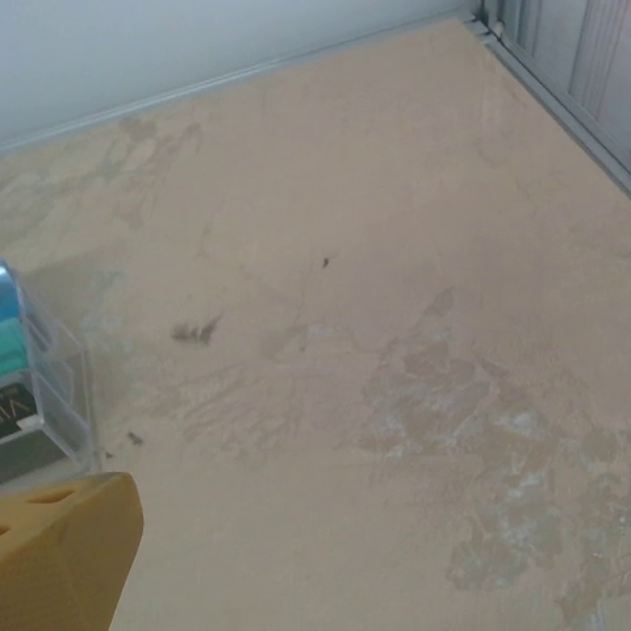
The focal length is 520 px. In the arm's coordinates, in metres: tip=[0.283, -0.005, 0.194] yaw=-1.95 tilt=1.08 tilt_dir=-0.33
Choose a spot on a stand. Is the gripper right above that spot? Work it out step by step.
Stand: pixel (21, 395)
Spot straight below the gripper: (435, 605)
Offset right in the image ≈ -0.211 m
Offset up in the image ≈ 0.092 m
Image right, in the arm's axes = (cos(yaw), sin(yaw)) = (cos(-1.95), sin(-1.95)) = (-0.370, -0.929)
Image up, in the arm's axes = (-sin(yaw), cos(yaw)) = (0.929, -0.370)
Move = offset right × image right + offset up × image up = -0.211 × (-0.370, -0.929) + 0.092 × (0.929, -0.370) = (0.164, 0.162) m
Goal = tip + move = (0.283, -0.005) + (0.164, 0.162) = (0.447, 0.157) m
Length of the move = √(0.164² + 0.162²) = 0.231 m
Lined up (within 0.02 m)? 0.231 ≥ 0.02, so no
